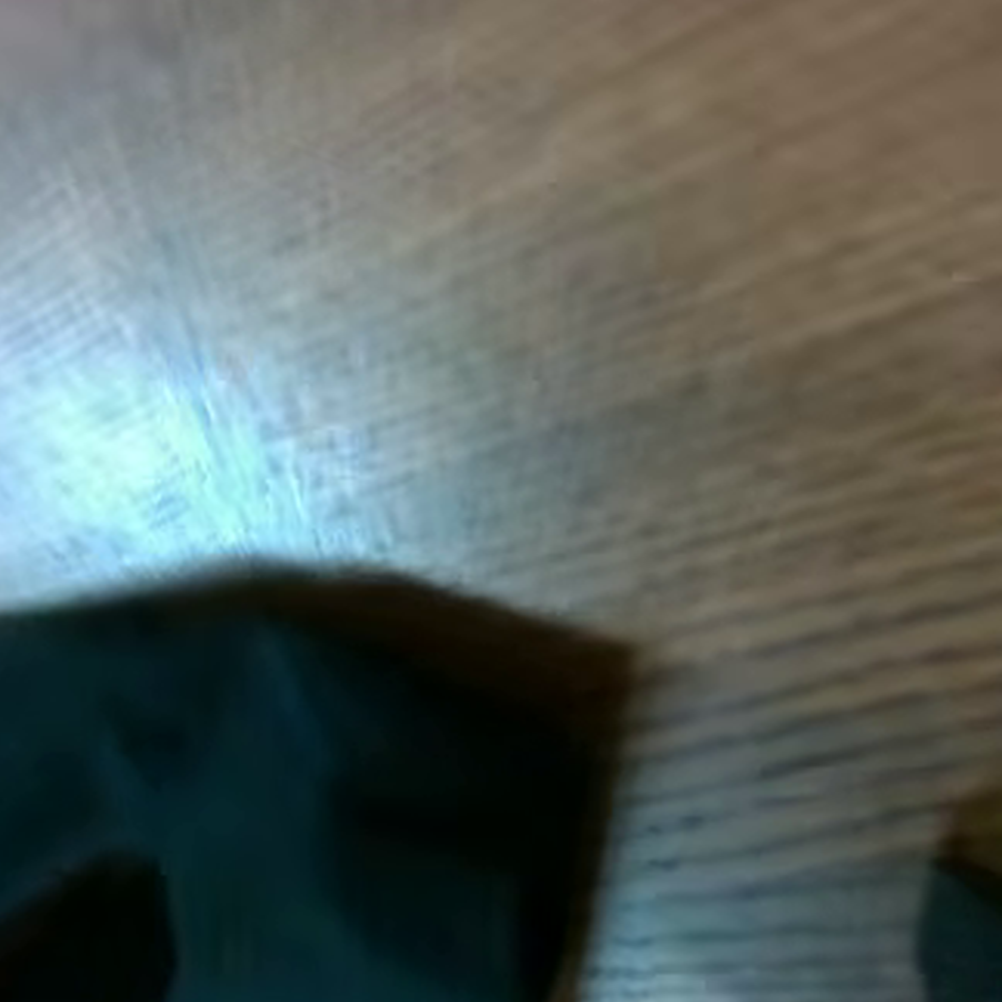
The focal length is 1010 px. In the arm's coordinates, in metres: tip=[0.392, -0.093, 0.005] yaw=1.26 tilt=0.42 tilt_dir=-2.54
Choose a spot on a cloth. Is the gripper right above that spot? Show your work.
Cloth: at (310, 759)
Going straight down, the gripper lands at: (602, 821)
Offset right in the image ≈ -0.036 m
Offset up in the image ≈ 0.003 m
Image right, in the arm's axes = (cos(yaw), sin(yaw)) = (cos(1.26), sin(1.26)) = (0.306, 0.952)
Image up, in the arm's axes = (-sin(yaw), cos(yaw)) = (-0.952, 0.306)
Move = offset right × image right + offset up × image up = -0.036 × (0.306, 0.952) + 0.003 × (-0.952, 0.306) = (-0.014, -0.033) m
New position = tip + move = (0.392, -0.093) + (-0.014, -0.033) = (0.378, -0.126) m
Length of the move = √((-0.014)² + (-0.033)²) = 0.036 m
Lined up (within 0.02 m)? 0.036 ≥ 0.02, so no
